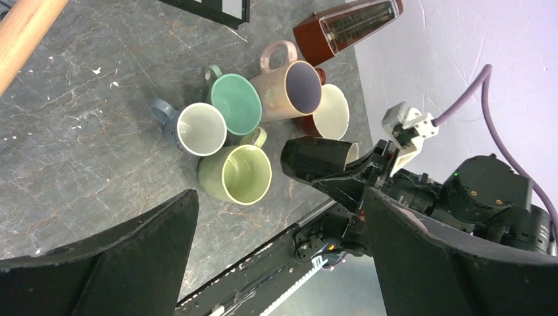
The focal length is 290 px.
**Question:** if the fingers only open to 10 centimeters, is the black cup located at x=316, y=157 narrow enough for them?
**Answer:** Yes.

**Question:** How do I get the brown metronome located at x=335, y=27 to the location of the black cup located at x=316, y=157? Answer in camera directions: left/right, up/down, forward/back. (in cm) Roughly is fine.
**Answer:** Left: 5 centimeters, then down: 26 centimeters, then back: 13 centimeters.

